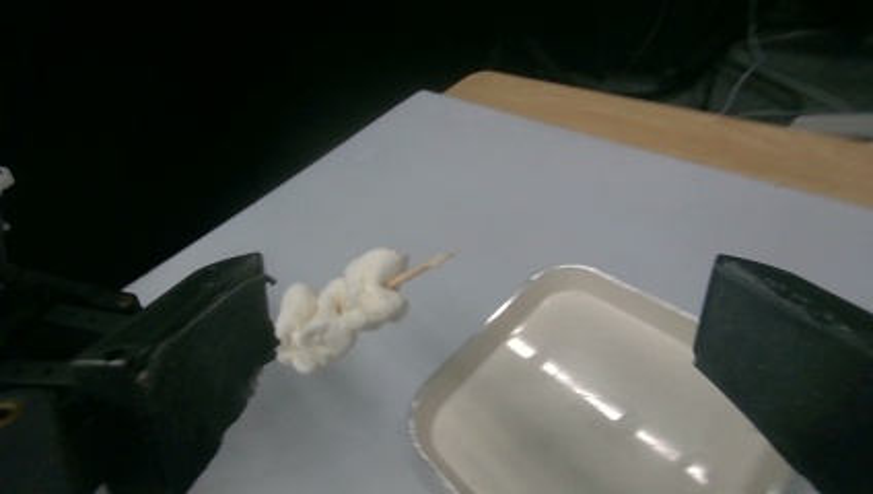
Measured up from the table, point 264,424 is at 0.0 centimetres.
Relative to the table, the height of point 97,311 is 12.8 centimetres.
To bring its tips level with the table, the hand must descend 15.8 centimetres.
